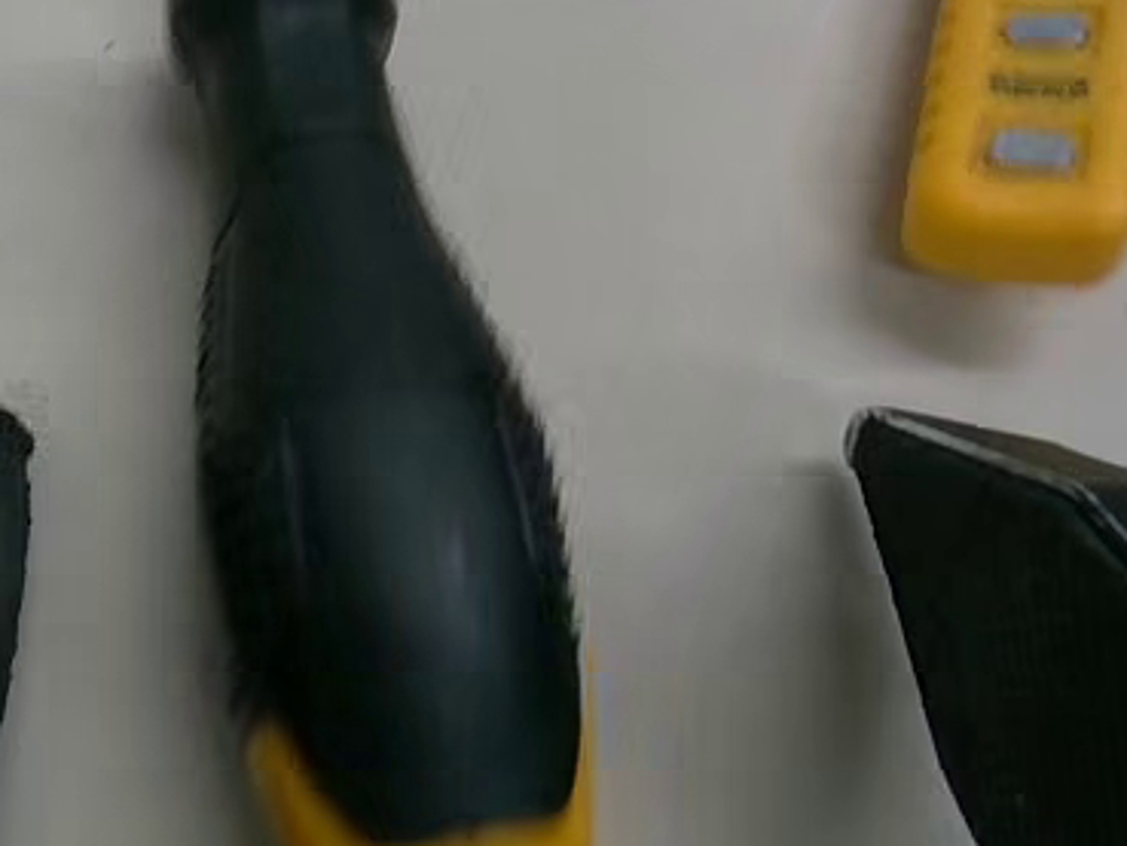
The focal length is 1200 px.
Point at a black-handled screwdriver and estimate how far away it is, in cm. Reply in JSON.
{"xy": [377, 584], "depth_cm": 7.5}
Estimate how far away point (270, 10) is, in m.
0.100
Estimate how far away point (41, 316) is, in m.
0.107
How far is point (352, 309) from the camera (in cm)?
8.5
